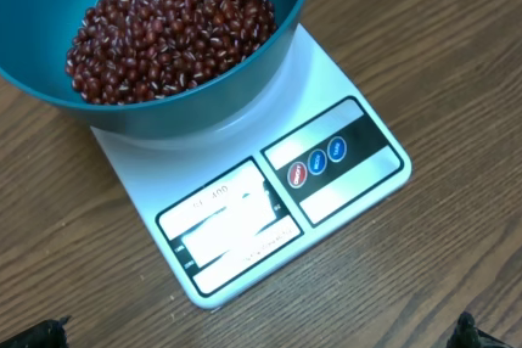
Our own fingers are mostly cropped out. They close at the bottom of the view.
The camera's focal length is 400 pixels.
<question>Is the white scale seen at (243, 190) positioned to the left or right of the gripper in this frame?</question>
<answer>left</answer>
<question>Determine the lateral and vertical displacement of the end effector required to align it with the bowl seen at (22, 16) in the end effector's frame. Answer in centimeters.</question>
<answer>13.0 to the left; 7.1 up</answer>
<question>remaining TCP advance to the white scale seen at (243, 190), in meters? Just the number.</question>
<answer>0.141</answer>
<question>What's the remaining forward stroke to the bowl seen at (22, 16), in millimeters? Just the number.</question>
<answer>163</answer>
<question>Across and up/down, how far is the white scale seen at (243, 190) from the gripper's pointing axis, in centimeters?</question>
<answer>1.1 to the left; 2.2 down</answer>
